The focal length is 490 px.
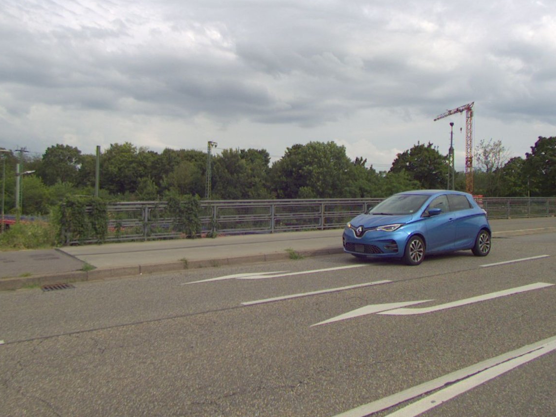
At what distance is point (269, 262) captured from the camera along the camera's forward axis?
412 inches

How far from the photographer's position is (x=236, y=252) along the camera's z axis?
10.8 m

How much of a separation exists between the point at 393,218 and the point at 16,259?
777 centimetres

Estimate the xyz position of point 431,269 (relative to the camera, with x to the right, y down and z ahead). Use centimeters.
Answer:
(286, 110, 960)

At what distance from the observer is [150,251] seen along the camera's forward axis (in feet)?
35.4

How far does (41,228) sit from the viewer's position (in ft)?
45.1

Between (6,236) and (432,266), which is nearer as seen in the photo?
(432,266)

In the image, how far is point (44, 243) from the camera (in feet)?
37.6

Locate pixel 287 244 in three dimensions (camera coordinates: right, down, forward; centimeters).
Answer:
(21, 86, 1222)

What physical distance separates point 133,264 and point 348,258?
190 inches

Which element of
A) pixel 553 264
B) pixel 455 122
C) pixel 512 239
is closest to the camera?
pixel 553 264

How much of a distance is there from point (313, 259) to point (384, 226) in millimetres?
1757

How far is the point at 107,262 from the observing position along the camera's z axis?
916 cm

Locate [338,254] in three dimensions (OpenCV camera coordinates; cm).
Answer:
(140, 105, 1186)

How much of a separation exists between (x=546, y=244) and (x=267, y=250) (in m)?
7.98

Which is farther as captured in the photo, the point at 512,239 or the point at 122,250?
the point at 512,239

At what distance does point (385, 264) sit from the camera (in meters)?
10.2

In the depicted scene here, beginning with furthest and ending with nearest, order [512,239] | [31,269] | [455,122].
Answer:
[455,122], [512,239], [31,269]

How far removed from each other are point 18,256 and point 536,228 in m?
17.5

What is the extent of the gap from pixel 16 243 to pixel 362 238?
806 cm

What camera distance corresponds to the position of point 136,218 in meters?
12.7

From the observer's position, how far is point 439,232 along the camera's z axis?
11.0m

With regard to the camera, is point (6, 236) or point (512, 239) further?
point (512, 239)
